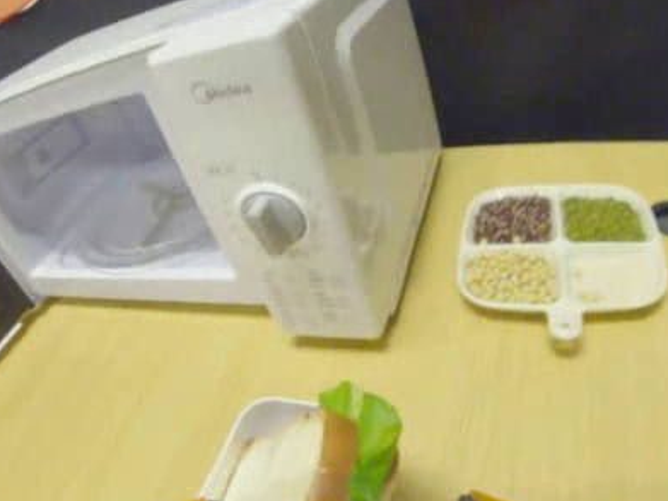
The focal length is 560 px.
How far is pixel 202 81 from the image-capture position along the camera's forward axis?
25.8 cm

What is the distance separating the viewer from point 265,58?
0.786ft

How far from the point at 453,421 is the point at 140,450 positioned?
215 millimetres

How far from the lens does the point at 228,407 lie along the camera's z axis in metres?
0.357

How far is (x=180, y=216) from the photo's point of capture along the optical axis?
0.513m

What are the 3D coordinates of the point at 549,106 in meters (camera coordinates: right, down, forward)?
(0.268, -0.207, 0.624)

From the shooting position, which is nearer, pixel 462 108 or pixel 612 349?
pixel 612 349

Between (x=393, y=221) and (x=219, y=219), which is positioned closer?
(x=219, y=219)

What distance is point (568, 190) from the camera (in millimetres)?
445

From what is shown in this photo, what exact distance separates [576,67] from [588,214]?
0.927ft

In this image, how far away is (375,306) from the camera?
0.345 meters

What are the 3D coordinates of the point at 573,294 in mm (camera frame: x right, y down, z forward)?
(165, 32, 349)

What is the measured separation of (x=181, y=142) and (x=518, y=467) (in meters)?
0.274

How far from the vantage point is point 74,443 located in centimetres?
36.0

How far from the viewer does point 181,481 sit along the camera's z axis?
311 millimetres

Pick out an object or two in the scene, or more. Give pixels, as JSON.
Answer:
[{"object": "sandwich", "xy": [301, 496]}]

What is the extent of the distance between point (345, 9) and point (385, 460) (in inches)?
11.20

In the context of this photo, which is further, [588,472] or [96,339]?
[96,339]
